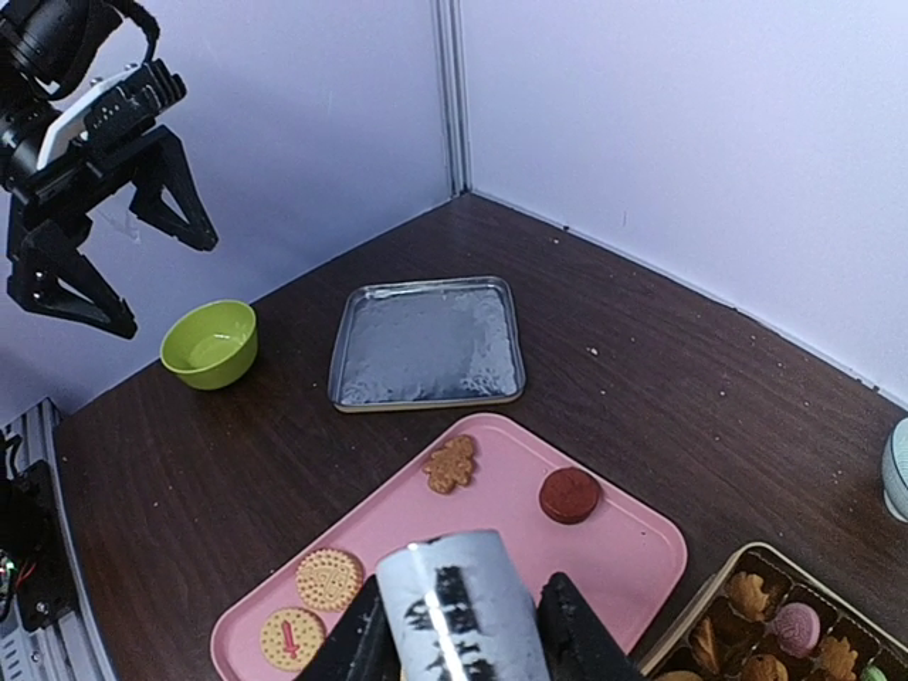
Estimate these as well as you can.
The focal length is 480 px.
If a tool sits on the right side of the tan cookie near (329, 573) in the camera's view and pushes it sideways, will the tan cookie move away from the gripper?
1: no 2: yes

2

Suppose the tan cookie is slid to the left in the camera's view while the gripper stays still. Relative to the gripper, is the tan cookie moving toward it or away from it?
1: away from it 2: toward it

1

